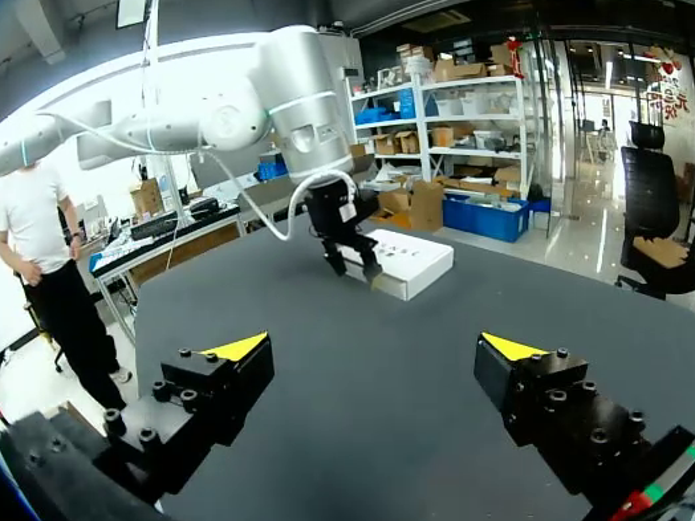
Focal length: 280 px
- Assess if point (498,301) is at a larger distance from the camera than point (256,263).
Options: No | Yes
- No
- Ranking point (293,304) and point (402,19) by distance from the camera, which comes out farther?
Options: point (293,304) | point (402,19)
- point (402,19)
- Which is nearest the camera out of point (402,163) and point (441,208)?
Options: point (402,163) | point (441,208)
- point (441,208)
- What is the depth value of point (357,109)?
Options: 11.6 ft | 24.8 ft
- 11.6 ft
